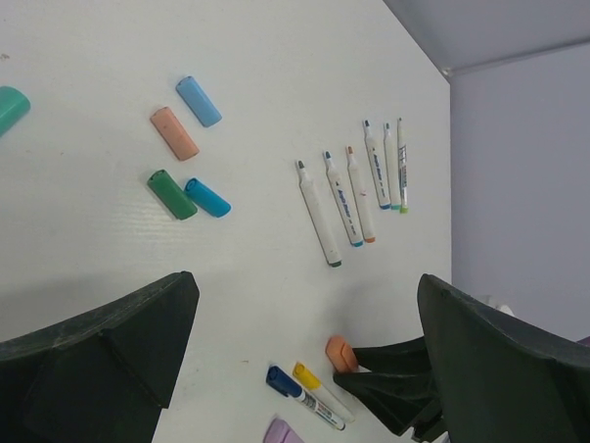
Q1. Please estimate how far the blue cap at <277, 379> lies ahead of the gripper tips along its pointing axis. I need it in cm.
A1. That'd be 2.0 cm.

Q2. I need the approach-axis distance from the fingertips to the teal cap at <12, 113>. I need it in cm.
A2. I'd say 5.3 cm.

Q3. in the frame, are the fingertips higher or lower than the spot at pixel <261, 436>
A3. The fingertips are higher in the frame.

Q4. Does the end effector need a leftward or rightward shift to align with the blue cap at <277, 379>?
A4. Left, no doubt.

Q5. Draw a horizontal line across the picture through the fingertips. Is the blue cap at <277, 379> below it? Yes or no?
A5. Yes.

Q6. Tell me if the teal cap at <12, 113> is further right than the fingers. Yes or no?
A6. No

